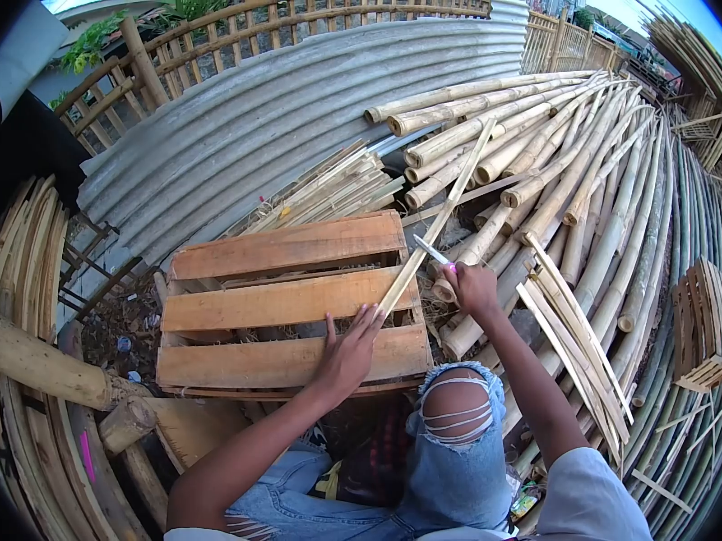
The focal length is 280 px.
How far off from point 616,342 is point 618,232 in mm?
457

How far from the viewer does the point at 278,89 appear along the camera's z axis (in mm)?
758

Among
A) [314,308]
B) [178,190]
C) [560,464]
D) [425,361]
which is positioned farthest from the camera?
[178,190]

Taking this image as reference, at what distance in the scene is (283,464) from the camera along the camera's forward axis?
1.553 feet

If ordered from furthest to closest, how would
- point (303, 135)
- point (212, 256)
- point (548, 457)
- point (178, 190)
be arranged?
point (303, 135), point (178, 190), point (212, 256), point (548, 457)

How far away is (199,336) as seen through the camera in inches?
25.62

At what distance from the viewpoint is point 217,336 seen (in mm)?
702

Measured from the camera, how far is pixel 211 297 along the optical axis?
0.53 m

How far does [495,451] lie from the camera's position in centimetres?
29.3

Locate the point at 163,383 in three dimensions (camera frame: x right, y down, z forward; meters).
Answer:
(-0.431, 0.248, 0.454)

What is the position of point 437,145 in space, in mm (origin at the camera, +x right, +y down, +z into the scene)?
(253, -414, 829)

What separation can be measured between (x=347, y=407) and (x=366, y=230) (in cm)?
53.3

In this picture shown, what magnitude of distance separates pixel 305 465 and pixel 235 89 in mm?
1072

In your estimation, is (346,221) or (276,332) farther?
(276,332)

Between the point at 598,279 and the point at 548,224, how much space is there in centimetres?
26.0

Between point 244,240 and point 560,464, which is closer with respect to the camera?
point 560,464

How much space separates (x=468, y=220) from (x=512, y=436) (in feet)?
2.84

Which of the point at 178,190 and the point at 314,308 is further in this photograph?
the point at 178,190

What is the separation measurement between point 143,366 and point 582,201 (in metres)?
1.88

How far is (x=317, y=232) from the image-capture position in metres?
0.57

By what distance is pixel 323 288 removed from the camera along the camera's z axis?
20.50 inches

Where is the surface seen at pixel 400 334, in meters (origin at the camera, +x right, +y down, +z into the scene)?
(0.067, 0.109, 0.457)

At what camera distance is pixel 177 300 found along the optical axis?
53.6 centimetres
